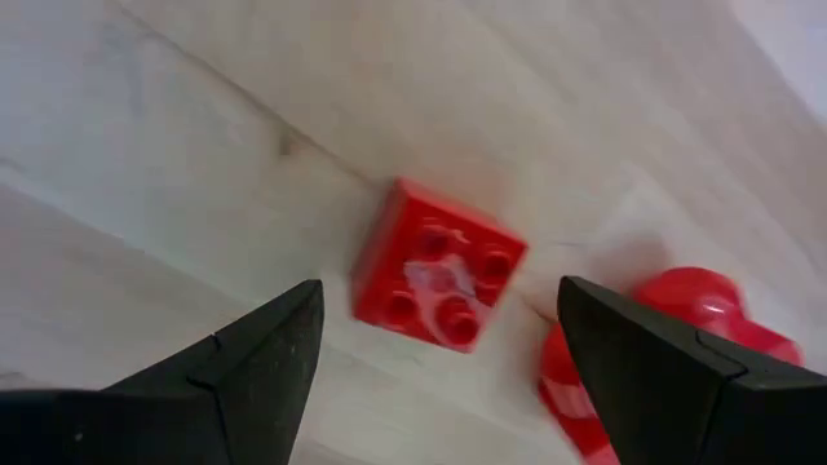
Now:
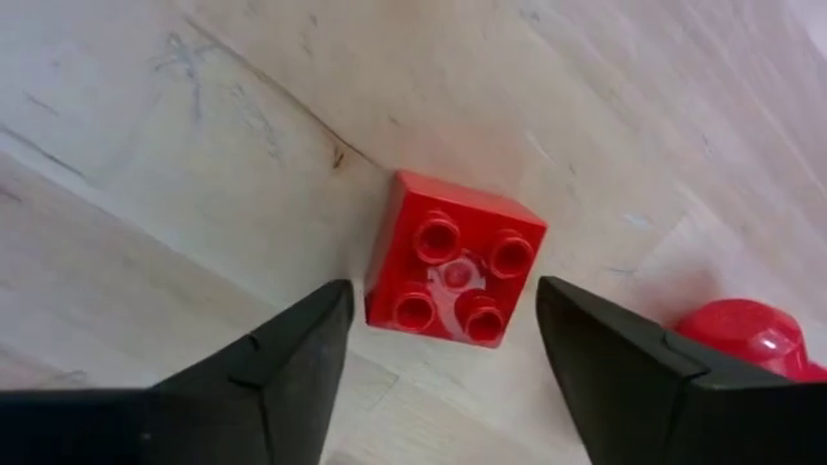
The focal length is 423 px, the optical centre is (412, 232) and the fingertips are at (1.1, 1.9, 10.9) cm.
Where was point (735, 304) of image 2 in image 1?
[684, 272]
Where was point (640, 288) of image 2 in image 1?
[591, 260]
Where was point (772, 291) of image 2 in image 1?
[711, 257]
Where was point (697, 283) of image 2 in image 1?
[646, 255]
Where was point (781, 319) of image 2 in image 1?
[725, 285]
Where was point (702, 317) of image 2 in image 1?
[652, 285]
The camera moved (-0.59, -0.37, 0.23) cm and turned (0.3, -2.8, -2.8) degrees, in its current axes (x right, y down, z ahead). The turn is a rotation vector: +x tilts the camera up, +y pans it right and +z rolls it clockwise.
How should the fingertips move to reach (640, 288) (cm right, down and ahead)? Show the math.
In image 1: (591, 260)
Lens distortion: small
Without the rotation = (591, 260) rotated by (-0.3, 2.8, 2.8) degrees = (614, 272)
Shift in x = 614 - 640 = -26 px
Pixels from centre = 614 - 412 = 202 px
Depth = (focal length · move right - pixels from centre · move ahead) / shift = (423 · (-0.59) - 202 · 0.23) / (-26) = (-249.57 - 46.46) / (-26) = -296.03 / (-26) = 11.4 cm
Right of the camera = (x - centre x) · depth / focal length = (640 - 412) · 11.4 / 423 = 6.1 cm
Down from the camera = (y - centre y) · depth / focal length = (288 - 232) · 11.4 / 423 = 1.5 cm
From the fingertips = (right, down, depth) - fingertips = (6.1, 1.5, 11.4) - (1.1, 1.9, 10.9) = (5.0, -0.4, 0.5) cm
Between the fingers? no
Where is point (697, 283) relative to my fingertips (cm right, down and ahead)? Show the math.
In image 1: (646, 255)
Lens distortion: small
Without the rotation = (646, 255) rotated by (-0.3, 2.8, 2.8) degrees = (672, 270)
Shift in x = 672 - 697 = -25 px
Pixels from centre = 672 - 412 = 260 px
Depth = (focal length · move right - pixels from centre · move ahead) / shift = (423 · (-0.59) - 260 · 0.23) / (-25) = (-249.57 - 59.8) / (-25) = -309.37 / (-25) = 12.4 cm
Right of the camera = (x - centre x) · depth / focal length = (697 - 412) · 12.4 / 423 = 8.4 cm
Down from the camera = (y - centre y) · depth / focal length = (283 - 232) · 12.4 / 423 = 1.5 cm
From the fingertips = (right, down, depth) - fingertips = (8.4, 1.5, 12.4) - (1.1, 1.9, 10.9) = (7.3, -0.4, 1.5) cm
Between the fingers? no
